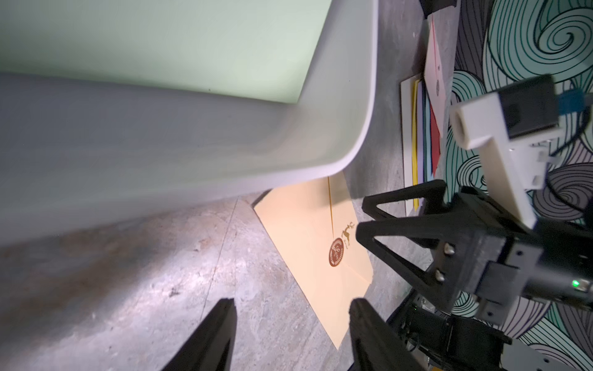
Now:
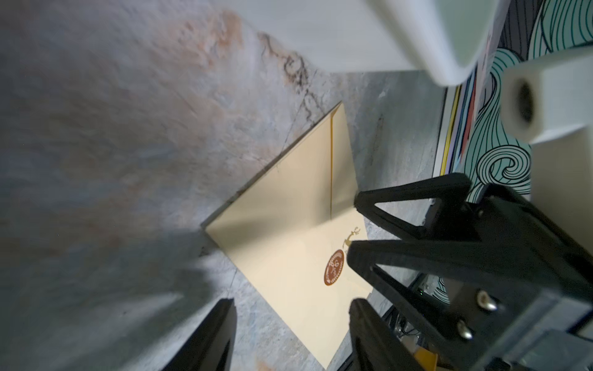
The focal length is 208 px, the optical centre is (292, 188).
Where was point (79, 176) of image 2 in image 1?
[76, 247]
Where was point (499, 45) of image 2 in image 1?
[456, 69]
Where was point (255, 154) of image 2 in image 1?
[211, 208]
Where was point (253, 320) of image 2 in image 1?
hidden
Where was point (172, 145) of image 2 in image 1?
[142, 215]
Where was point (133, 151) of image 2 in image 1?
[113, 224]
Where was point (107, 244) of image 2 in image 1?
[96, 292]
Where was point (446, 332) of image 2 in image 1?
moved
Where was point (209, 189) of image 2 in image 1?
[173, 241]
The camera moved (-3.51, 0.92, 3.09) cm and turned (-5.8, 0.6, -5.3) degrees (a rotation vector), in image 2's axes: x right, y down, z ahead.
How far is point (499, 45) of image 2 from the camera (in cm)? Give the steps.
Same point in image 1: (456, 69)
Lens distortion: small, but non-square pixels can throw off triangulation
Estimated depth ≈ 50.8 cm
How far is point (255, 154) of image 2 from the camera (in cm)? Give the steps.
Same point in image 1: (211, 208)
Lens distortion: small
With the camera's turn undone = (211, 208) rotated by (5.8, -0.6, 5.3) degrees = (208, 179)
Shift in x = 208 - 255 = -47 px
Pixels from centre = 208 - 292 = -84 px
Depth = (focal length × move right - pixels from centre × move ahead) / shift = (208 × (-3.51) - (-84) × 3.09) / (-47) = (-730.08 - (-259.56)) / (-47) = -470.52 / (-47) = 10.0 cm
